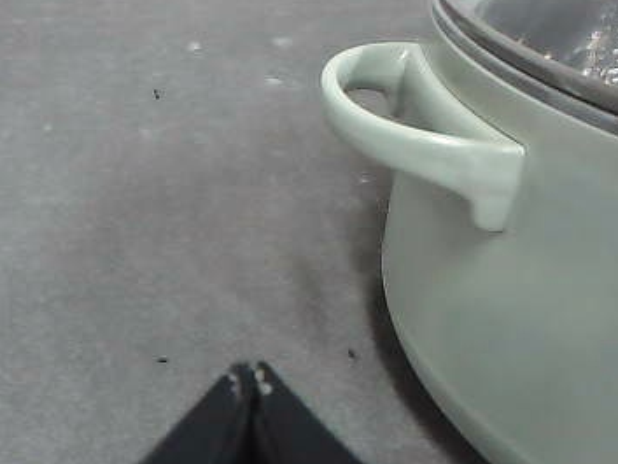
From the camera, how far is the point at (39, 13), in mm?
620 mm
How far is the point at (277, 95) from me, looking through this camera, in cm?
50.7 cm
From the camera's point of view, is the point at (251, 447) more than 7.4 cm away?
yep
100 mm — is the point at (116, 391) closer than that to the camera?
nope
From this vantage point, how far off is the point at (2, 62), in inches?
21.2 in
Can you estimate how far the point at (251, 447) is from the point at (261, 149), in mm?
345 mm
